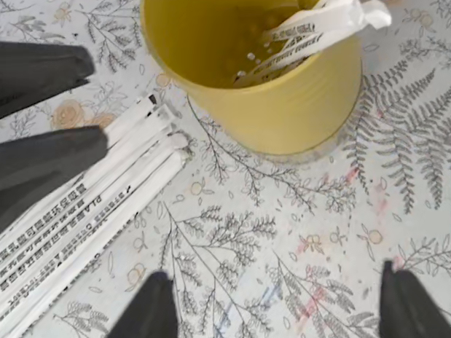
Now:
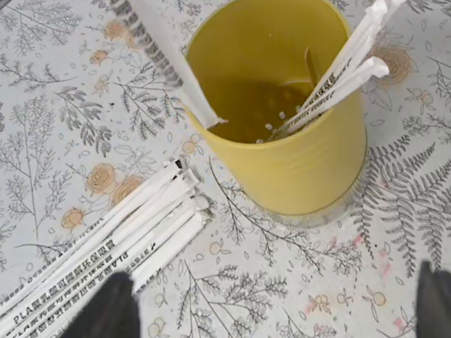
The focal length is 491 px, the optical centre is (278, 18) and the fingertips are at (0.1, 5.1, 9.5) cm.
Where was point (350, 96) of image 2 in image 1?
[344, 40]
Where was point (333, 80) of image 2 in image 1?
[327, 9]
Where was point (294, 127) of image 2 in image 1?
[279, 64]
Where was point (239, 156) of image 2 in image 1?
[219, 101]
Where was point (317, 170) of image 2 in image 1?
[306, 111]
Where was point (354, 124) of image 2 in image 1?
[350, 57]
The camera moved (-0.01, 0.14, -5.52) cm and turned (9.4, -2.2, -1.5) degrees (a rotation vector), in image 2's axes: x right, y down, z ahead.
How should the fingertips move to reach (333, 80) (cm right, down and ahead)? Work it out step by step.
Same point in image 1: (327, 9)
Lens distortion: small
Corrected for the turn = (327, 9) rotated by (-9.4, 2.2, 1.5) degrees = (346, 92)
Disparity in x = 346 - 333 = 13 px
Pixels from centre = 346 - 278 = 68 px
Depth = (focal length * move right - pixels from centre * move ahead) / disparity = (491 * (-0.01) - 68 * (-5.52)) / 13 = (-4.91 - (-375.36)) / 13 = 370.45 / 13 = 28.5 cm
Right of the camera ≈ 3.2 cm
Down from the camera ≈ 3.4 cm
From the fingertips = (right, down, depth) - fingertips = (3.2, 3.4, 28.5) - (0.1, 5.1, 9.5) = (3.1, -1.7, 19.0) cm
Would the fingertips close on that exact spot? no
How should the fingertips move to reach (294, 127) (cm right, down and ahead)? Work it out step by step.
Same point in image 1: (279, 64)
Lens distortion: small, but non-square pixels can throw off triangulation
Estimated depth ≈ 31.8 cm
Right of the camera ≈ 1.0 cm
Down from the camera ≈ 6.6 cm
From the fingertips = (right, down, depth) - fingertips = (1.0, 6.6, 31.8) - (0.1, 5.1, 9.5) = (0.9, 1.5, 22.3) cm
Would the fingertips close on that exact spot? no
